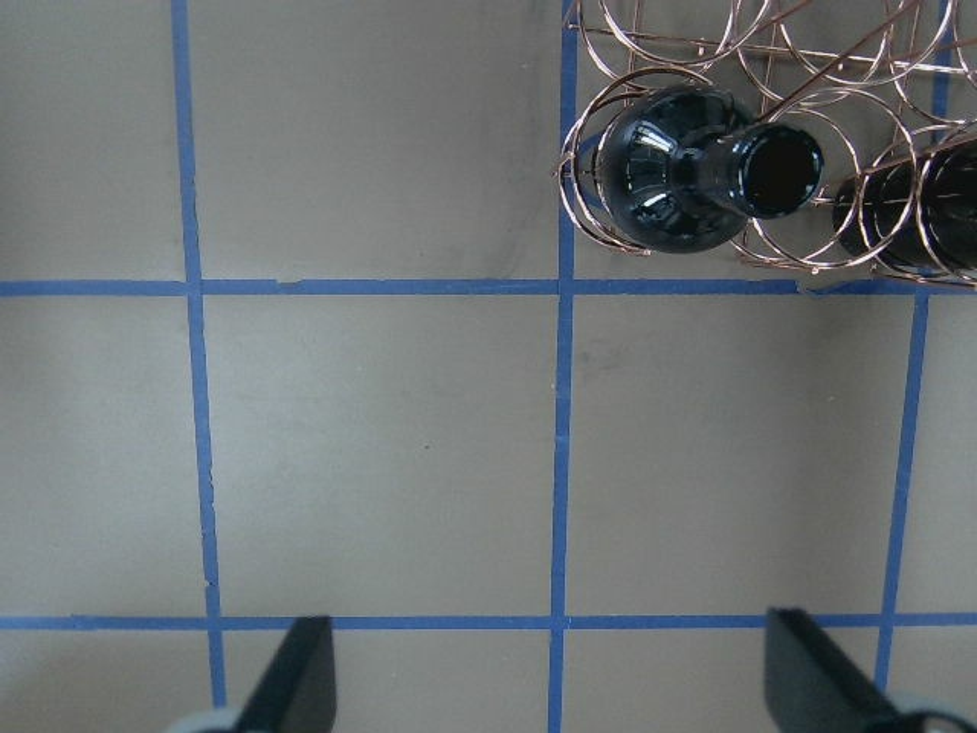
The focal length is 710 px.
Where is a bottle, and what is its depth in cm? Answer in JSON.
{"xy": [687, 167], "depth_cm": 26.3}
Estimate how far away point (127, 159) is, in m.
0.448
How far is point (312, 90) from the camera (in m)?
0.442
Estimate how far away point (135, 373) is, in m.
0.472
